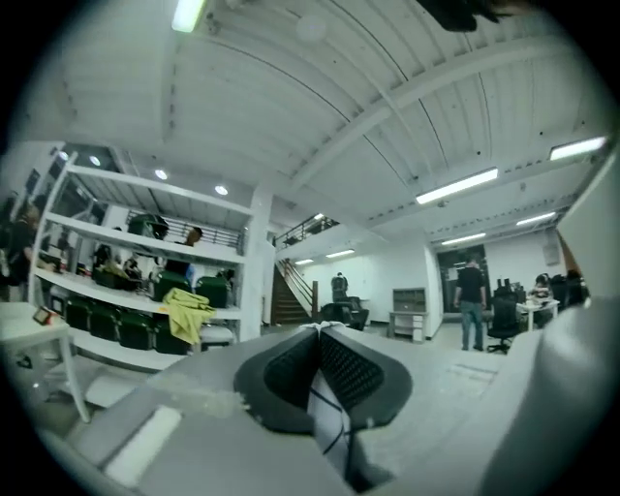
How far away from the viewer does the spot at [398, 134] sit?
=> 1.22 m
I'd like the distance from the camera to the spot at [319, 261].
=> 6.11 m
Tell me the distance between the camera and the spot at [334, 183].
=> 2.18 m
